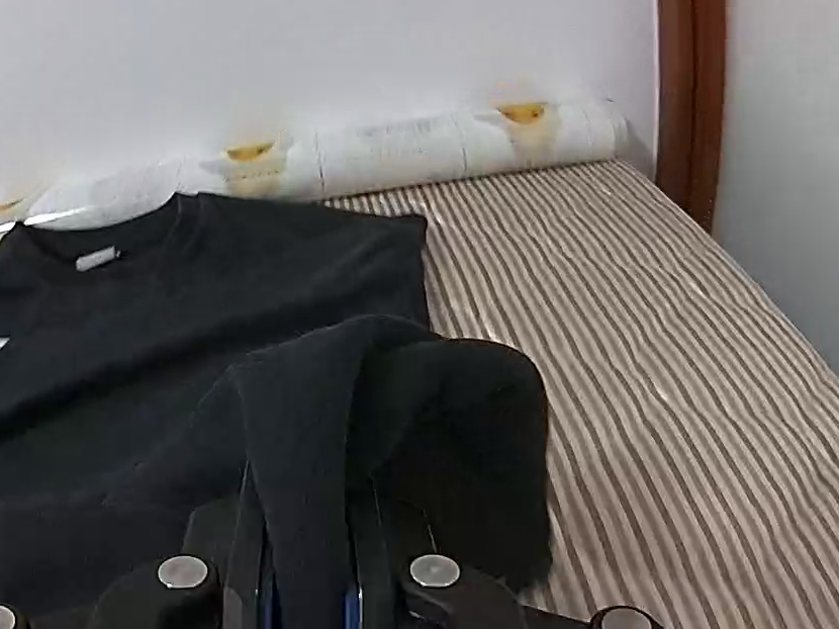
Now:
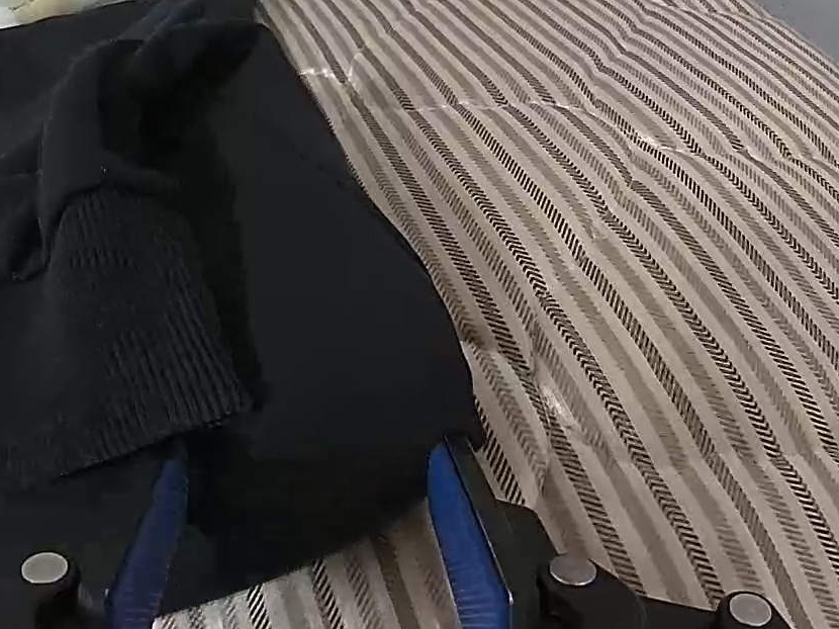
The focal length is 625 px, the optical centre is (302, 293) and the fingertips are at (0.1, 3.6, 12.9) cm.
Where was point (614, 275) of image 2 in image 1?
[621, 480]
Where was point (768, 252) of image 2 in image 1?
[719, 476]
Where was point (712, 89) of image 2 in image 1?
[714, 364]
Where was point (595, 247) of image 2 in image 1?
[618, 464]
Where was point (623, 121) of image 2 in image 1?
[650, 382]
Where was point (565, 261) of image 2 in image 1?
[599, 471]
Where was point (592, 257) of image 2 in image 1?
[615, 471]
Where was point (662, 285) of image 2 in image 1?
[648, 490]
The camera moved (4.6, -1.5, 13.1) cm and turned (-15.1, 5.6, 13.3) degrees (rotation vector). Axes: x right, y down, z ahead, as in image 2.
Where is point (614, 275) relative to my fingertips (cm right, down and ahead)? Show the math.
In image 1: (621, 480)
Lens distortion: too large to triangulate
Depth by eye ~ 17.4 cm
Right of the camera ~ 9.5 cm
Down from the camera ~ -0.5 cm
From the fingertips = (right, down, depth) - fingertips = (9.5, -0.5, 17.4) - (0.1, 3.6, 12.9) = (9.4, -4.1, 4.5) cm
Would closing now pinch that exact spot? no
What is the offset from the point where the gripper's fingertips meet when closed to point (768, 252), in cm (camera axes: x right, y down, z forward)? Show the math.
In image 1: (719, 476)
Lens distortion: too large to triangulate
Depth by eye ~ 16.0 cm
Right of the camera ~ 15.0 cm
Down from the camera ~ -1.3 cm
From the fingertips = (right, down, depth) - fingertips = (15.0, -1.3, 16.0) - (0.1, 3.6, 12.9) = (14.9, -4.9, 3.1) cm
Would closing now pinch that exact spot? no
